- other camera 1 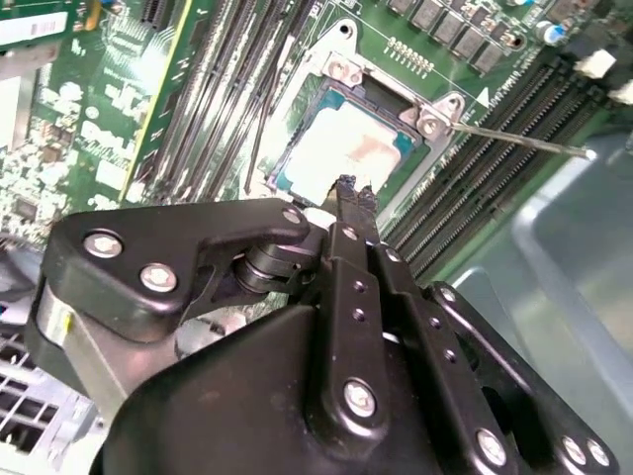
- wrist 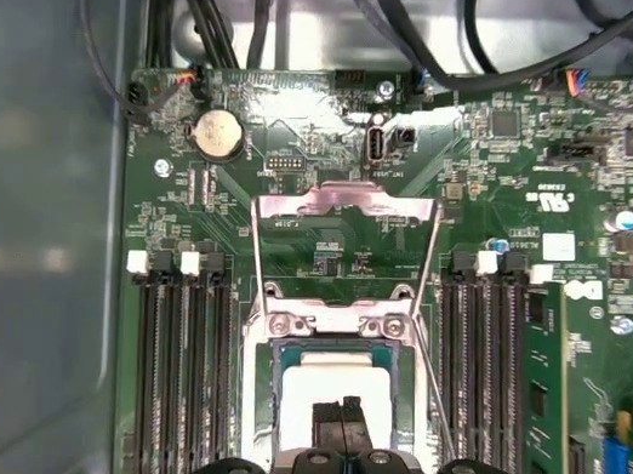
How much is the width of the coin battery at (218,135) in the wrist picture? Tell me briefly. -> Approximately 21 mm.
